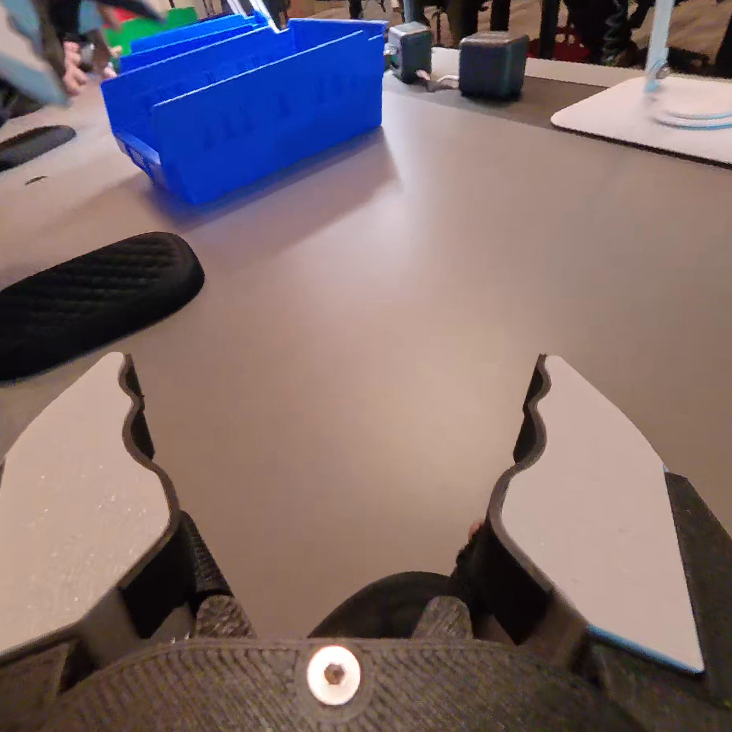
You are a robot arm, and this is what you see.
<question>Give me the range from the camera to the surface at (x=350, y=134). Answer in inches. Just the number.</question>
<answer>21.3</answer>
<question>Quick check: how far is the surface at (x=602, y=183) from the surface at (x=29, y=207) (inches)? Just the number.</question>
<answer>26.0</answer>
<question>In three-dimensional space, how far apart are the surface at (x=133, y=0) and the surface at (x=350, y=134) (inches)? Just the number.</question>
<answer>10.5</answer>
